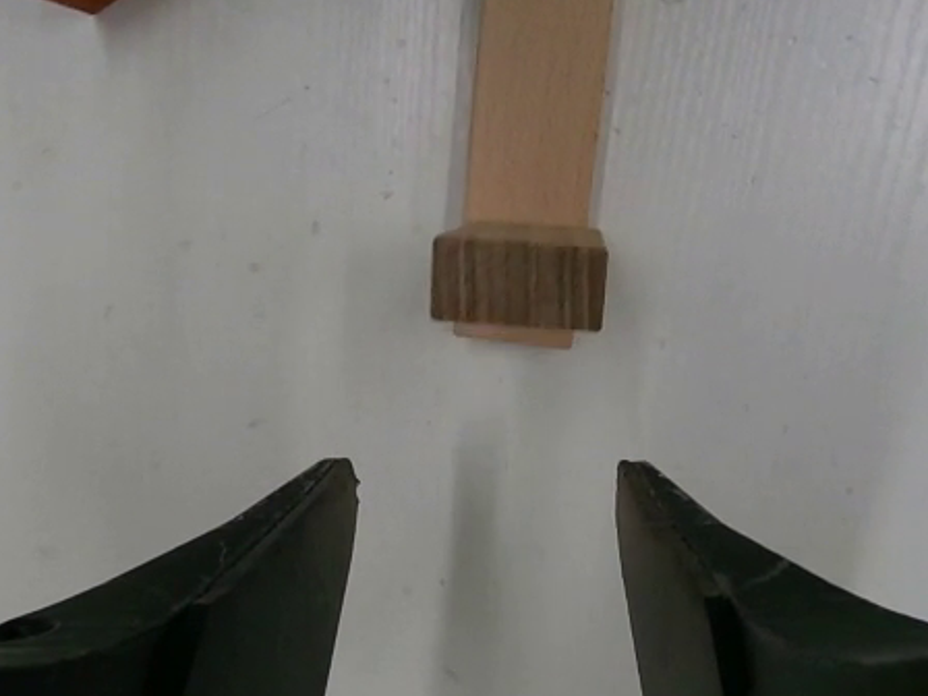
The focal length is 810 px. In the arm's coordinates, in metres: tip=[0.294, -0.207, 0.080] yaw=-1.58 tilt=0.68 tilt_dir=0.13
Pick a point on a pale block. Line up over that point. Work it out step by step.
Pale block: pixel (547, 69)
Going straight down, the gripper lands at: (518, 395)
Gap right in the picture: about 0.008 m
Gap up in the picture: about 0.079 m
Picture right, in the arm's axes = (cos(yaw), sin(yaw)) = (cos(-1.58), sin(-1.58)) = (-0.009, -1.000)
Picture up, in the arm's axes = (-sin(yaw), cos(yaw)) = (1.000, -0.009)
Move = gap right * picture right + gap up * picture up = 0.008 * (-0.009, -1.000) + 0.079 * (1.000, -0.009) = (0.079, -0.009) m
Goal = tip + move = (0.294, -0.207) + (0.079, -0.009) = (0.373, -0.216) m
Length of the move = sqrt(0.079^2 + (-0.009)^2) = 0.080 m
Lined up to begin with (within 0.02 m)? 0.080 >= 0.02, so no
